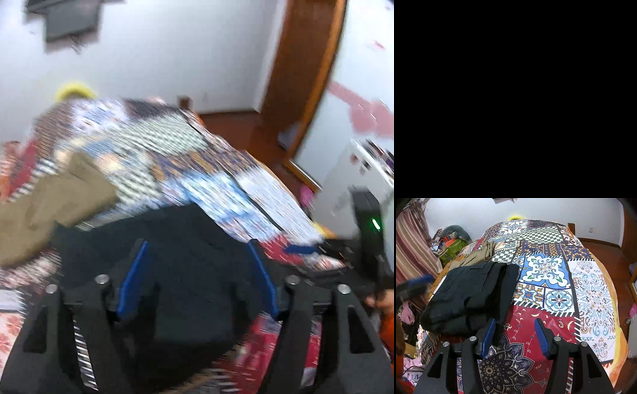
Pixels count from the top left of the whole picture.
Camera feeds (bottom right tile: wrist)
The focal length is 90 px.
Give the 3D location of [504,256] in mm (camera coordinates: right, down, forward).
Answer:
(-43, -154, 339)

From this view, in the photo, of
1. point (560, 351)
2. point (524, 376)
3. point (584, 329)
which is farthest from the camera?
point (584, 329)

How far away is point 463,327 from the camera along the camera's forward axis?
13.8 centimetres

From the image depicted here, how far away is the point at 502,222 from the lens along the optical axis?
616 millimetres

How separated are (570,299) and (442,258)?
1.97m

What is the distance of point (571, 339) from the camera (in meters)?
0.12

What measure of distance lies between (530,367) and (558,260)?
0.28 meters

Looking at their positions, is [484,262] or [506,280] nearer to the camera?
[506,280]

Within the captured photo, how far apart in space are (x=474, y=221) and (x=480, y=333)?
1797mm

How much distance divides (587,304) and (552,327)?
3.67 inches

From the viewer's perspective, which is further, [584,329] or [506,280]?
[506,280]

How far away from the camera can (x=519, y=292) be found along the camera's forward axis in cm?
20.4

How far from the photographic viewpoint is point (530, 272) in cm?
25.6

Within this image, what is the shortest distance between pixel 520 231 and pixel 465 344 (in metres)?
0.64

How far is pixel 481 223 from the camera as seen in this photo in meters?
1.17

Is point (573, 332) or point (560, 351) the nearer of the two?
point (560, 351)

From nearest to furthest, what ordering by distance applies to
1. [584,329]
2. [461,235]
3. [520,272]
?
[584,329] < [520,272] < [461,235]

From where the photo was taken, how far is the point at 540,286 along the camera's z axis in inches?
8.62

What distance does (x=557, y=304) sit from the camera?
18.0cm

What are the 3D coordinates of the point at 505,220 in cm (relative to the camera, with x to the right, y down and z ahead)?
(-15.5, -118.3, 113.4)

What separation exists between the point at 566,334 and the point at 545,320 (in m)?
0.05

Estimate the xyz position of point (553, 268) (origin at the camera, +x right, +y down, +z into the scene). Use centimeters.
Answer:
(10.1, -7.7, 23.9)

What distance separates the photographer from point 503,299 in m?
0.18
